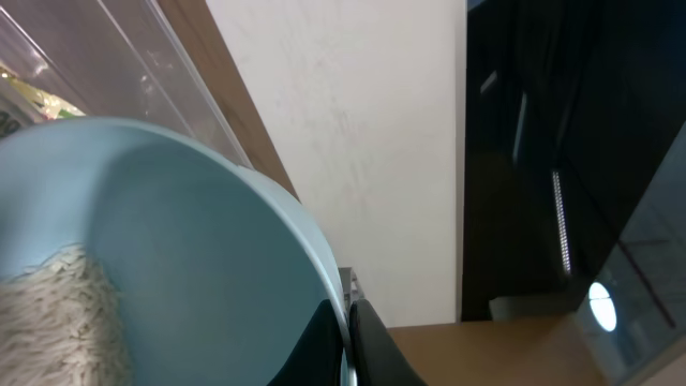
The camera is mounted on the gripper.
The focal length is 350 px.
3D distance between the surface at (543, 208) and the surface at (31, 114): 95 cm
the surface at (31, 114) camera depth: 22 cm
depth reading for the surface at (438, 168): 72 cm
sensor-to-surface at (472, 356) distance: 118 cm
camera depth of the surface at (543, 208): 86 cm
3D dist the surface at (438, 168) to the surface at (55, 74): 62 cm
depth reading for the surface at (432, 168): 72 cm
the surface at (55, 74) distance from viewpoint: 26 cm
